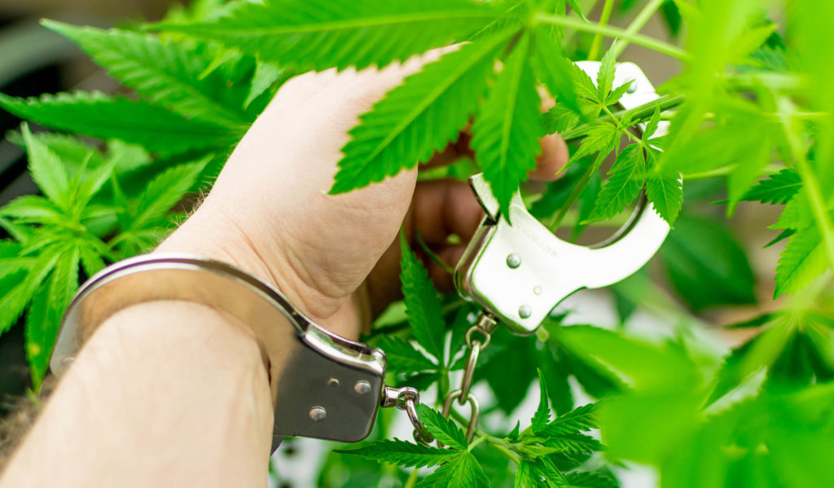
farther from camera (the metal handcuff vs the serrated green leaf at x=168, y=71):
the serrated green leaf
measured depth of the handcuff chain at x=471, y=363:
0.191 m
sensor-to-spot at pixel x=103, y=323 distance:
0.173 m
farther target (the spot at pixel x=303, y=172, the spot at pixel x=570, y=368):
the spot at pixel x=570, y=368
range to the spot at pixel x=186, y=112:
0.215 m
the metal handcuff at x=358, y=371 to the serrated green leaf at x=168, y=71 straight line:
0.108 m
